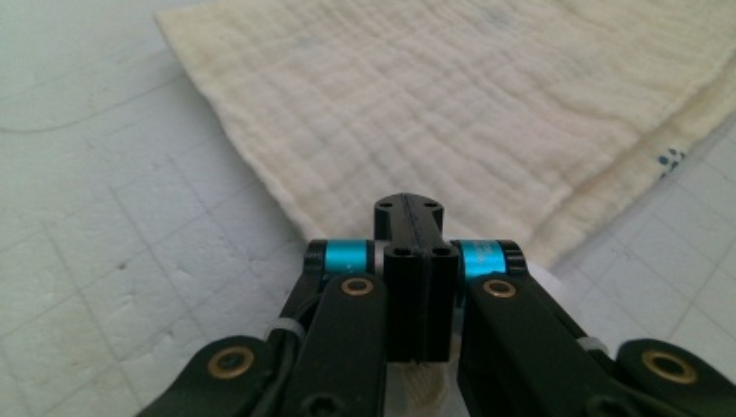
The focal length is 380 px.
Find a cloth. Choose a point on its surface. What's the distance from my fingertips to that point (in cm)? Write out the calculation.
Where the fingertips would meet: pixel (400, 233), depth ~ 11.4 cm
Cloth: pixel (512, 108), depth ~ 15.0 cm
Ahead = object depth - fingertip depth = 15.0 - 11.4 = 3.6 cm
Right of the fingertips ~ 4.8 cm
Down from the fingertips ~ -4.7 cm
Straight-line distance = sqrt(ahead**2 + right**2 + down**2) = sqrt(3.6**2 + 4.8**2 + (-4.7)**2) = 7.6 cm
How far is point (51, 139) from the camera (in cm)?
12.4
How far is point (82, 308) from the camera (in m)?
0.10
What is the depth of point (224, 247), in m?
0.11
